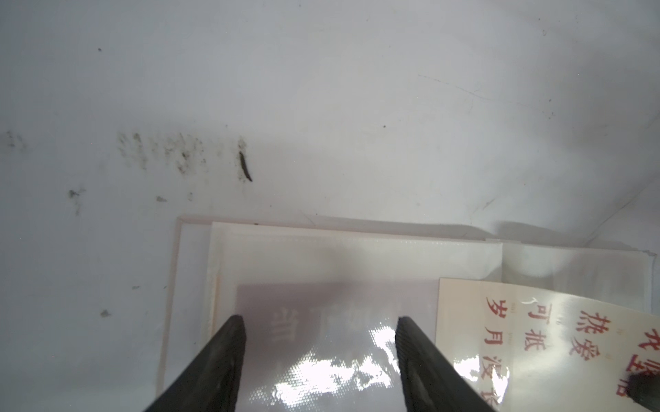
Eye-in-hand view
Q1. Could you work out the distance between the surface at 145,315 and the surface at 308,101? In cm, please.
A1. 12.0

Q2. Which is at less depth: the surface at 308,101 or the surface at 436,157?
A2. surface at 308,101

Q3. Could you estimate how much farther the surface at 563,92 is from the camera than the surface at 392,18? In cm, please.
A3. 4.8

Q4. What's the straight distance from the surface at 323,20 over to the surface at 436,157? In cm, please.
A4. 9.9

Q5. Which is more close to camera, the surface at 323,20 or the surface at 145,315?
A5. surface at 145,315

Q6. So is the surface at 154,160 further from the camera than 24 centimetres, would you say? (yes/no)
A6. No

